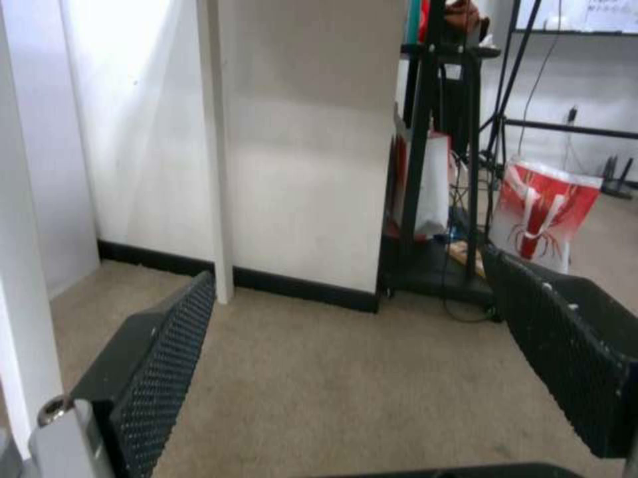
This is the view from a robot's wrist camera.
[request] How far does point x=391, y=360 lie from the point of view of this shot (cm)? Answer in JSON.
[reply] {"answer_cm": 80.7}
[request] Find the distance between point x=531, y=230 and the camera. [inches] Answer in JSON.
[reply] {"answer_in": 47.3}
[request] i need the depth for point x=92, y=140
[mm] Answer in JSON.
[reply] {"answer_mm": 928}
